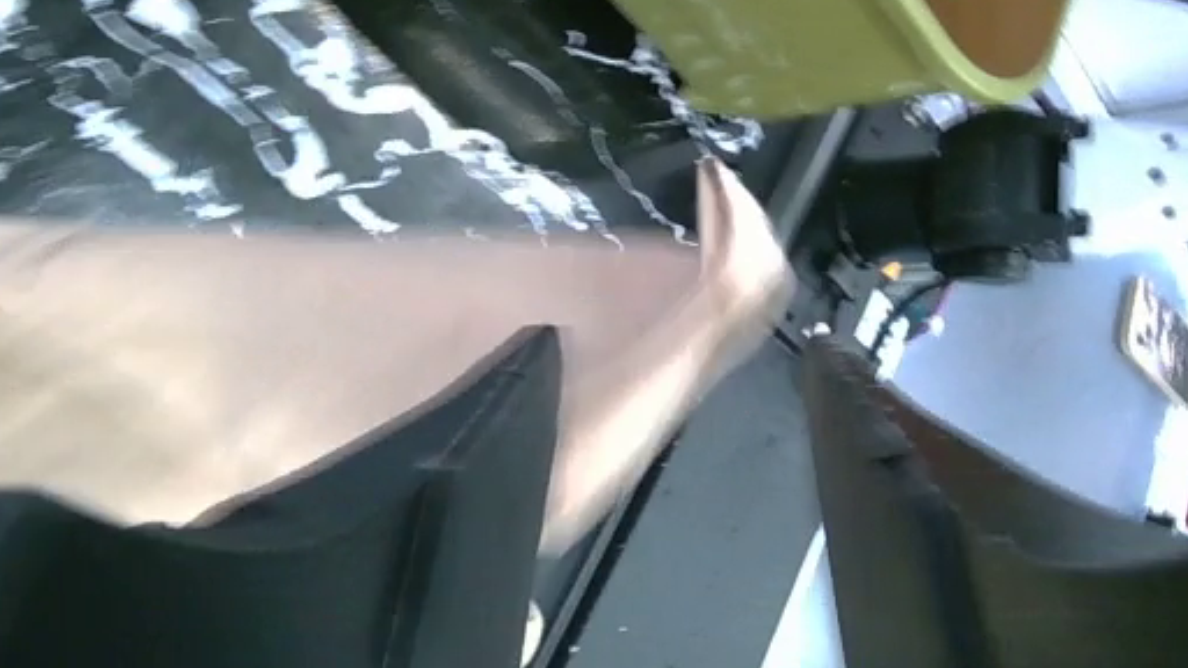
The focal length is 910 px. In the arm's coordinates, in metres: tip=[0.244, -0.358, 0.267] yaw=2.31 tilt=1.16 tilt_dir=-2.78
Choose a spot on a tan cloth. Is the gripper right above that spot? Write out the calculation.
Tan cloth: pixel (145, 376)
Spot straight below the gripper: (272, 356)
Error right in the picture ≈ -0.039 m
Error up in the picture ≈ -0.007 m
Picture right, in the arm's axes = (cos(yaw), sin(yaw)) = (cos(2.31), sin(2.31)) = (-0.674, 0.739)
Picture up, in the arm's axes = (-sin(yaw), cos(yaw)) = (-0.739, -0.674)
Move = error right × picture right + error up × picture up = -0.039 × (-0.674, 0.739) + (-0.007) × (-0.739, -0.674) = (0.031, -0.024) m
New position = tip + move = (0.244, -0.358) + (0.031, -0.024) = (0.275, -0.382) m
Distance to move = √(0.031² + (-0.024)²) = 0.039 m
Lined up (within 0.02 m)? 0.039 ≥ 0.02, so no
